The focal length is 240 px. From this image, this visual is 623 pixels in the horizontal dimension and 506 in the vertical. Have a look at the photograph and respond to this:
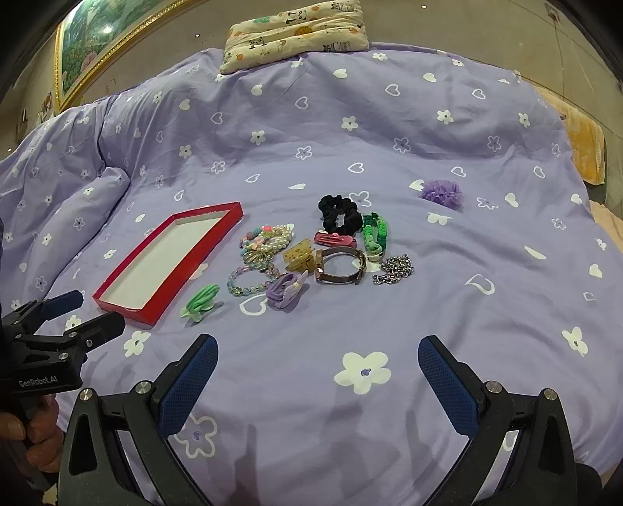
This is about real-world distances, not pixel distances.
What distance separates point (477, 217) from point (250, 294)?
0.356 m

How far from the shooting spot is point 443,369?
82 millimetres

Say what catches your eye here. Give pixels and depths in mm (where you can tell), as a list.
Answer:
- purple flower (442, 192): 347 mm
- green hair tie (200, 299)
- black scrunchie (338, 214): 363 mm
- patterned pillow (295, 33)
- watch (340, 267): 289 mm
- silver chain (393, 268)

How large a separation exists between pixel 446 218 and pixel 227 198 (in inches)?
17.92

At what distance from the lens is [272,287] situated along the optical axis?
0.258 metres

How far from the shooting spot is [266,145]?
57.4 centimetres

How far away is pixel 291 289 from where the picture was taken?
0.238 metres

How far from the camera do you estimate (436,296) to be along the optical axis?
217 millimetres

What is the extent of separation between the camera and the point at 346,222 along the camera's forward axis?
328mm

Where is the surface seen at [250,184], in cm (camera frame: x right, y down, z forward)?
(-15.3, -19.3, 52.1)

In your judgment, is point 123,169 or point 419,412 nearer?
point 419,412

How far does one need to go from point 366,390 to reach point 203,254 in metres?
0.309

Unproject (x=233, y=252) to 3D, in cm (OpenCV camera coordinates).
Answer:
(-12.7, -2.3, 35.3)

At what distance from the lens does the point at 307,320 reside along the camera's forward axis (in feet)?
0.739

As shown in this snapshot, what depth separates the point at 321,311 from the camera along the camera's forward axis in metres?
0.233

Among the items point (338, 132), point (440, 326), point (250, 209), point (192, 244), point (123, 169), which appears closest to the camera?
point (440, 326)

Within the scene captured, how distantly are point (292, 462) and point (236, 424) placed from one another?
50 millimetres

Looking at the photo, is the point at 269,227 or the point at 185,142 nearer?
the point at 269,227
